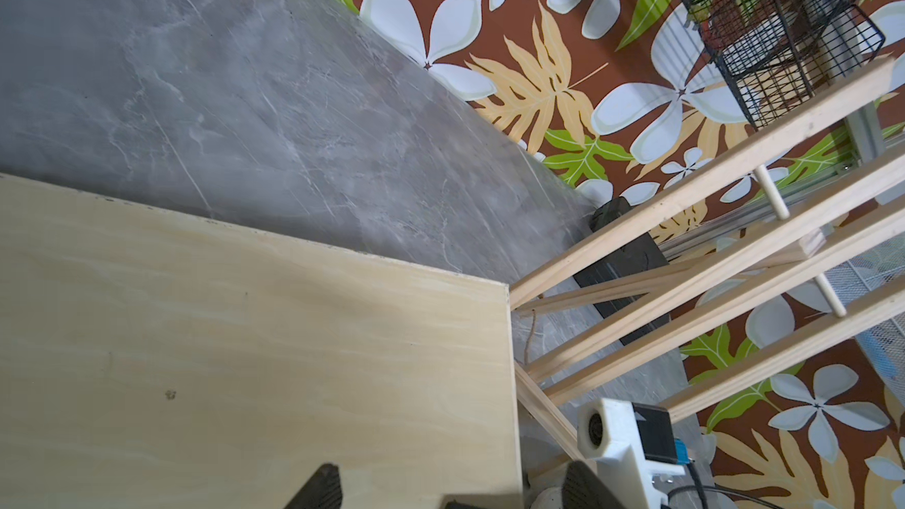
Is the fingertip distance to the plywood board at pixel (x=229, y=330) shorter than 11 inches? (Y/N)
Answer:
Y
